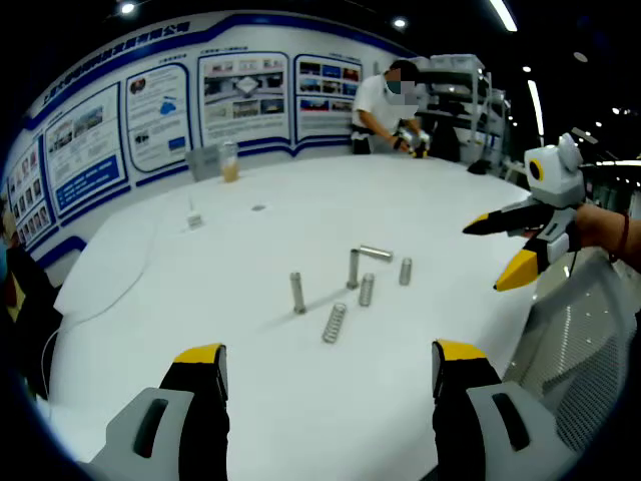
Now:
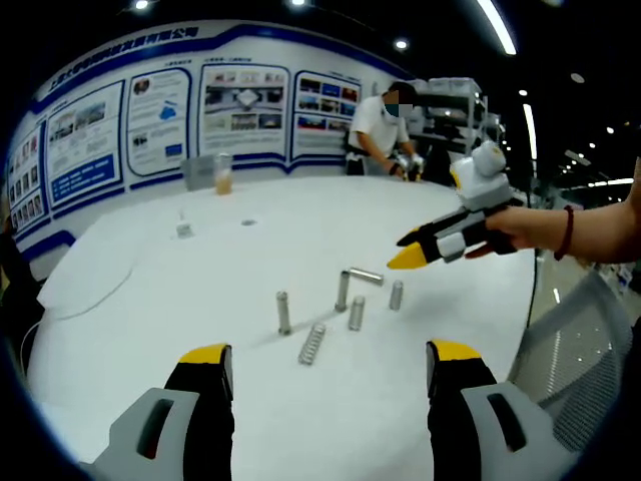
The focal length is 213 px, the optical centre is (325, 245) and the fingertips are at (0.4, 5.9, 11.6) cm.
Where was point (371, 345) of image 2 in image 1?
[381, 321]
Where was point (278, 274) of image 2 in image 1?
[290, 255]
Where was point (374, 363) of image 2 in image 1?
[385, 338]
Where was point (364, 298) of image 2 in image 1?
[373, 274]
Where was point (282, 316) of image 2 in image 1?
[297, 295]
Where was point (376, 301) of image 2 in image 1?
[385, 277]
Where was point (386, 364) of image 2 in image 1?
[396, 339]
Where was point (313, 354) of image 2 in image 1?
[336, 331]
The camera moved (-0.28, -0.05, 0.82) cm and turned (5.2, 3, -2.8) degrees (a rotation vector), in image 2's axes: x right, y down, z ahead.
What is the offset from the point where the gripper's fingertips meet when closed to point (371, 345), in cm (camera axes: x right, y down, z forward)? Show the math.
Same point in image 1: (381, 321)
Lens distortion: small
With the camera's turn undone = (381, 321) rotated by (-5.2, -3, 2.8) degrees = (367, 345)
Parallax in x = 367 - 371 = -4 px, too small to triangulate
Estimated depth ≈ 22.3 cm
Right of the camera ≈ 5.2 cm
Down from the camera ≈ 11.5 cm
From the fingertips = (right, down, depth) - fingertips = (5.2, 11.5, 22.3) - (0.4, 5.9, 11.6) = (4.8, 5.6, 10.7) cm
Between the fingers? no
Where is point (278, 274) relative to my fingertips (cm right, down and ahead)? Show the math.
Same point in image 1: (290, 255)
Lens distortion: small
With the camera's turn undone = (290, 255) rotated by (-5.2, -3, 2.8) degrees = (277, 273)
Parallax in x = 277 - 278 = -1 px, too small to triangulate
Estimated depth ≈ 33.9 cm
Right of the camera = (x - centre x) * depth / focal length = (278 - 325) * 33.9 / 213 = -7.5 cm
Down from the camera = (y - centre y) * depth / focal length = (274 - 245) * 33.9 / 213 = 4.6 cm
From the fingertips = (right, down, depth) - fingertips = (-7.5, 4.6, 33.9) - (0.4, 5.9, 11.6) = (-7.9, -1.3, 22.3) cm
Between the fingers? no
